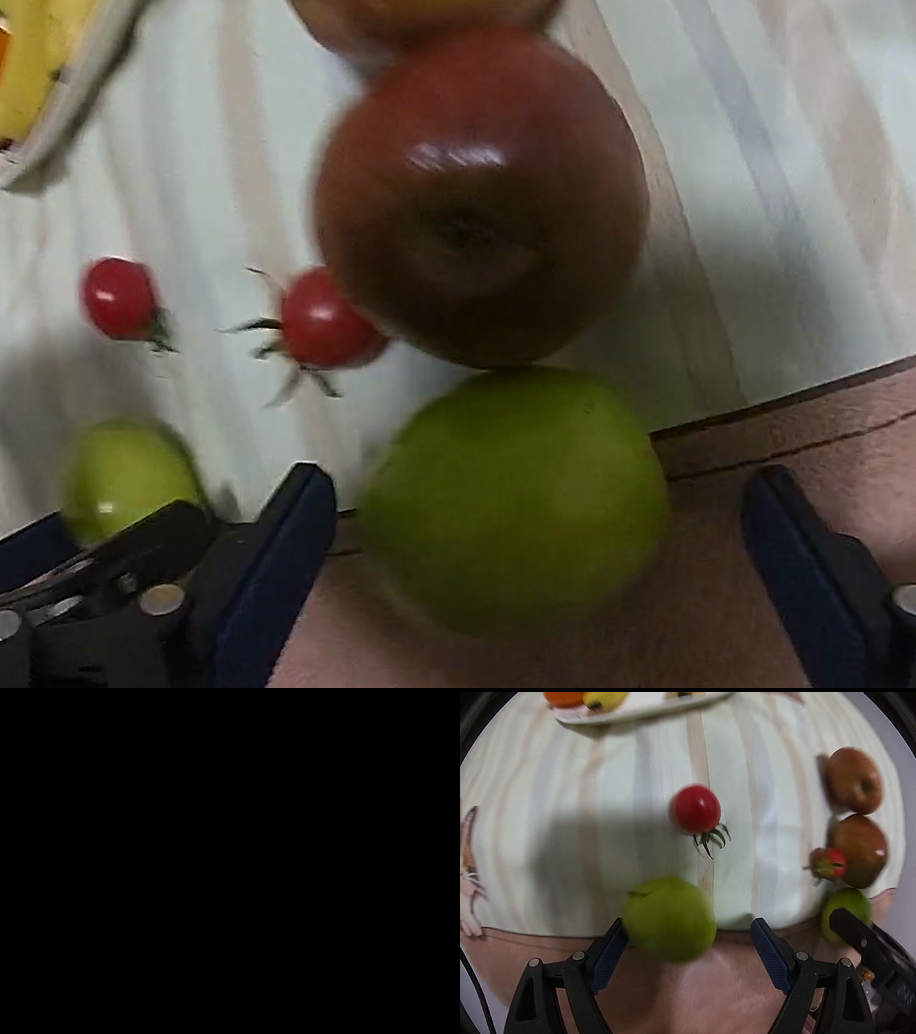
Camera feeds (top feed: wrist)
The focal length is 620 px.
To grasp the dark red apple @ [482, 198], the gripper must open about 6cm.
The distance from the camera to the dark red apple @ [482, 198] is 10cm.
